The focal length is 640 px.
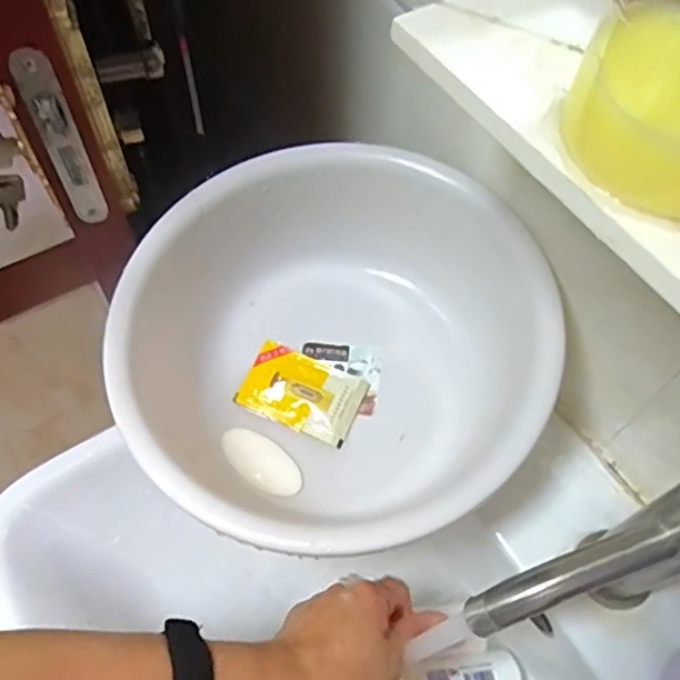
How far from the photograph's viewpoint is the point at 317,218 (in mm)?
541

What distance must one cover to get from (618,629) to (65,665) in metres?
0.36

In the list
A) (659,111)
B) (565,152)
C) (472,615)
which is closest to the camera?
(659,111)

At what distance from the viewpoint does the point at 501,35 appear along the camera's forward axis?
0.29 m

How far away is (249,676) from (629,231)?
298 millimetres

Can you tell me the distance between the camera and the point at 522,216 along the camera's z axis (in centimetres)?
47.4

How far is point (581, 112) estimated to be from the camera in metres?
0.24

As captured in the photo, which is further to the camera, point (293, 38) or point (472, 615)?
point (293, 38)

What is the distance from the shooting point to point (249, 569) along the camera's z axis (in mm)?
565

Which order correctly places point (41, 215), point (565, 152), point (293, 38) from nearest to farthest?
1. point (565, 152)
2. point (293, 38)
3. point (41, 215)

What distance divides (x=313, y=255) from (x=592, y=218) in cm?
33.8

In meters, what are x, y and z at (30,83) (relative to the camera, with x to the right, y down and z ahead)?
(-0.178, -0.147, 0.366)

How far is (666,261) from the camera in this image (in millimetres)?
228

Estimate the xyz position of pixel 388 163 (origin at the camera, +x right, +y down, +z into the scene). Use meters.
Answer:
(0.039, -0.140, 0.508)

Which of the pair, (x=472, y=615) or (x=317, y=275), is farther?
(x=317, y=275)

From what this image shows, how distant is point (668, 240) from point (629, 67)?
0.205 feet

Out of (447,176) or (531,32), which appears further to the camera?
(447,176)

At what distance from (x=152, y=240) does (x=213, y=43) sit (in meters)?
0.93

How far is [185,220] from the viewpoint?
19.54 inches

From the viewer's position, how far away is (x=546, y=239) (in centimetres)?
46.9

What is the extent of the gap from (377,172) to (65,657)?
15.37 inches

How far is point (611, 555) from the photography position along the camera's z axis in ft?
1.17

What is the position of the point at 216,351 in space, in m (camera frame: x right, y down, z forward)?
(-0.109, 0.010, 0.562)
